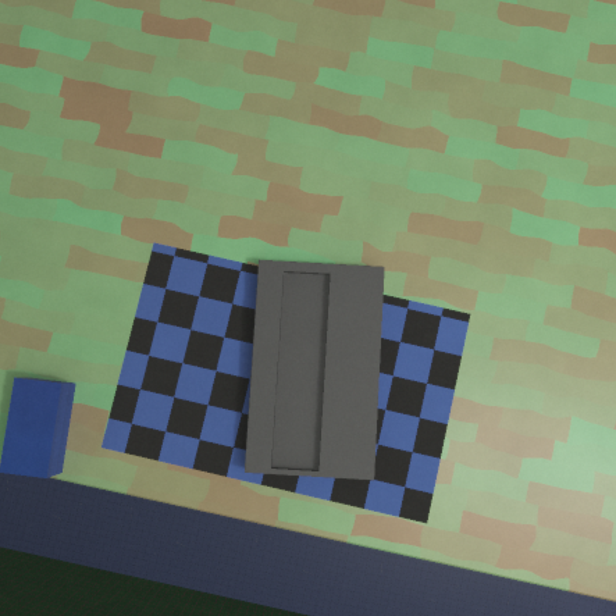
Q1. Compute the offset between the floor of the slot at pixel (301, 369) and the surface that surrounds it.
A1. About 9 mm.

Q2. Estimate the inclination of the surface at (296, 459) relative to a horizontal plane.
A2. About 0°.

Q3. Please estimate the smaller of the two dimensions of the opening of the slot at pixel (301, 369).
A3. About 45 mm.

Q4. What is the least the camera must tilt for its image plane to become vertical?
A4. About 83°.

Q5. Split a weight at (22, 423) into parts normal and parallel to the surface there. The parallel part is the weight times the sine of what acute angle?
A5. About 0°.

